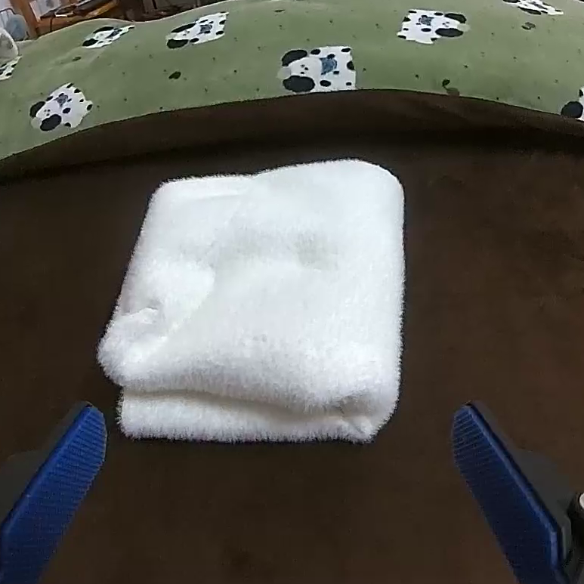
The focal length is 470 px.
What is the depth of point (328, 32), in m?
0.549
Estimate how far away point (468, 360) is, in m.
0.381
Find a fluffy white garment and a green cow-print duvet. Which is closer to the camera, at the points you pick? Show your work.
Fluffy white garment: pixel (255, 323), depth ≈ 34.3 cm
Green cow-print duvet: pixel (570, 54), depth ≈ 49.1 cm
Compare the depths: 34.3 < 49.1
Closer to the camera: fluffy white garment
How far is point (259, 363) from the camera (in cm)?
32.3
